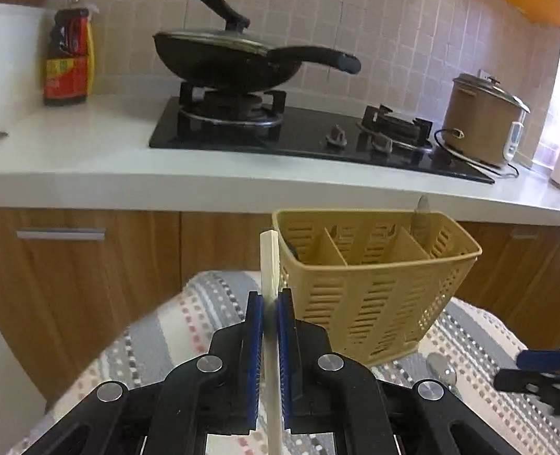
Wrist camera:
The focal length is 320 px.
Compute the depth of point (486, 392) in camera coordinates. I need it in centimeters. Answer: 27.4 centimeters
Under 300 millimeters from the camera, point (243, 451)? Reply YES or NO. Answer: YES
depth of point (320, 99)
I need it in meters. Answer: 0.931 meters
